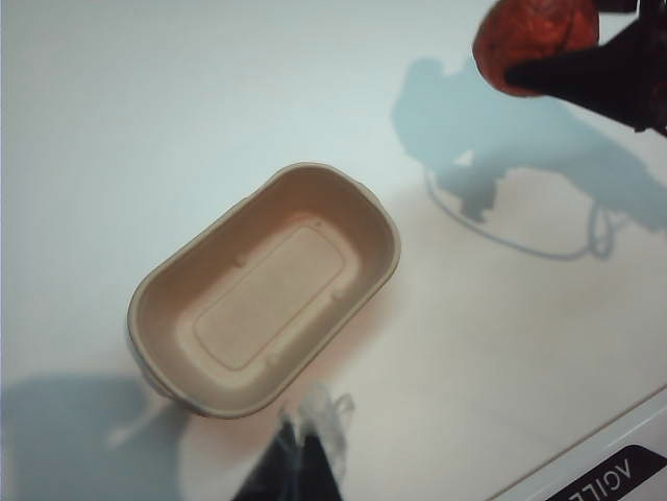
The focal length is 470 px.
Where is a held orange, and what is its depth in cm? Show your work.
Position in the image: (532, 43)
Edge pixels: (472, 48), (583, 48)
Size in the image = 583 - 472 = 111 px
Real size ≈ 6.7 cm
Distance = focal length · real size / size in the image = 470 · 6.7 / 111 = 28.4 cm
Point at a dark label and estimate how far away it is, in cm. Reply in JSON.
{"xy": [615, 475], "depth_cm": 35.9}
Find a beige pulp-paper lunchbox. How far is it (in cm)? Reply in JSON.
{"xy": [147, 297], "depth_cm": 30.5}
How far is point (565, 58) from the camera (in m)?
0.277
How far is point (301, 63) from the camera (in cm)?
44.0
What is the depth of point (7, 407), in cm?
31.1
